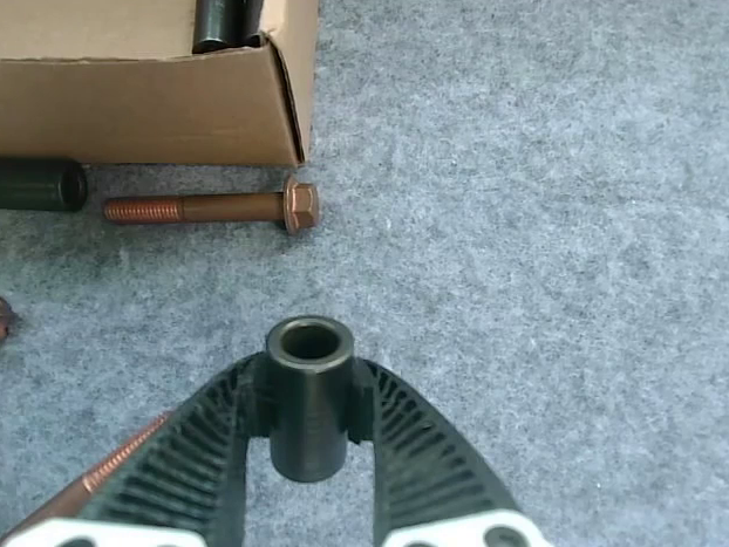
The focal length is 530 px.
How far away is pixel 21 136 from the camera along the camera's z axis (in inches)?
6.69

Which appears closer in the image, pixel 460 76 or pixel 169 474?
pixel 169 474

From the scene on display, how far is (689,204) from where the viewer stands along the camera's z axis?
186 mm

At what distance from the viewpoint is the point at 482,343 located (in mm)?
175

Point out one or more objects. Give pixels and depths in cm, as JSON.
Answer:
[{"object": "held sleeve", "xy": [307, 403], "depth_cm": 11.0}]

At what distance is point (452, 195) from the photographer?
0.19 meters

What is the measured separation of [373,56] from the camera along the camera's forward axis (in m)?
0.21

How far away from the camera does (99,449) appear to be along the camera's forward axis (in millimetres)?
174

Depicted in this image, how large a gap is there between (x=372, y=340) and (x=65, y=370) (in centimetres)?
10.6

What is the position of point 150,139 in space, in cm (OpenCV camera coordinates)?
(-7.0, -4.3, 17.4)

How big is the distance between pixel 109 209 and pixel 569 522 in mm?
179

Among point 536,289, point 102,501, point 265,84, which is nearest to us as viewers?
point 102,501

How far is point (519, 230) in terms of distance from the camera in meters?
0.19

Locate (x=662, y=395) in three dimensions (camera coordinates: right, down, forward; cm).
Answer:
(9.4, 3.9, 16.7)

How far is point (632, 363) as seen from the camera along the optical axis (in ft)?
0.56

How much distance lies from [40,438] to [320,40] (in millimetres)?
180

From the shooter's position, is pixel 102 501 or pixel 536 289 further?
pixel 536 289

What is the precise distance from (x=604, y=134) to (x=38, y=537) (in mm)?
202
